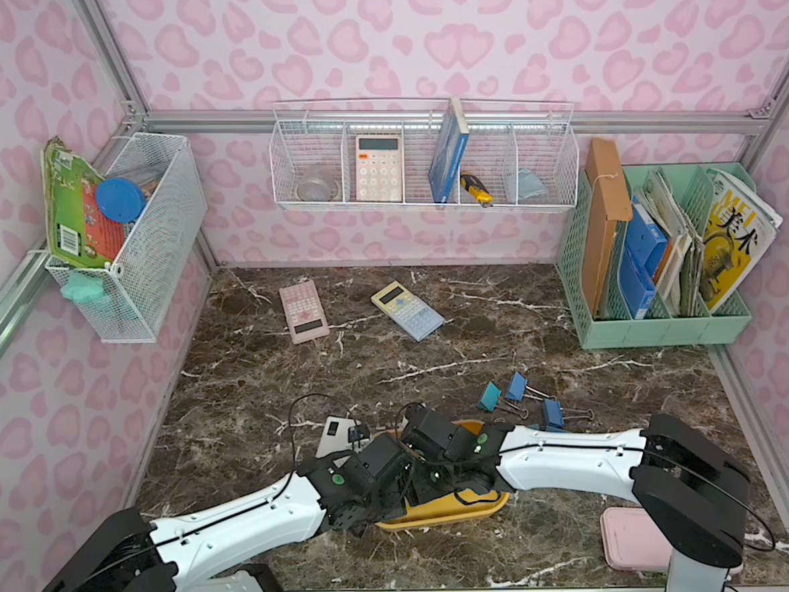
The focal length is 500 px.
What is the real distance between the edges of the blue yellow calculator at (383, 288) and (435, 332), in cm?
16.9
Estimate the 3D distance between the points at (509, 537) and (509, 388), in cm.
27.6
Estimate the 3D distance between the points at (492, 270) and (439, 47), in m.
0.51
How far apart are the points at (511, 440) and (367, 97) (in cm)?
69.1
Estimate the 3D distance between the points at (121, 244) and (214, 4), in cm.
43.5
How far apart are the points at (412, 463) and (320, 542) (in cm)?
27.0
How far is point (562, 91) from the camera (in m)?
0.95
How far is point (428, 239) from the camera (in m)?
1.23
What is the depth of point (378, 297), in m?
1.16
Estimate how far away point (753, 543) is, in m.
0.82
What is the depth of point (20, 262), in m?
0.69
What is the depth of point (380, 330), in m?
1.11
